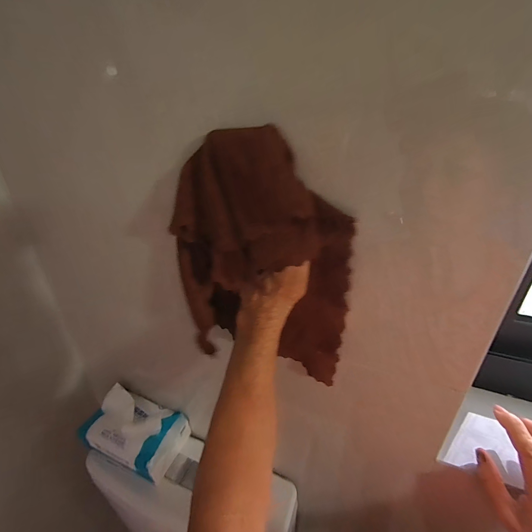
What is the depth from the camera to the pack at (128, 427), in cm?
46.5
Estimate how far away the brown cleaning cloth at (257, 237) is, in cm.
25.4
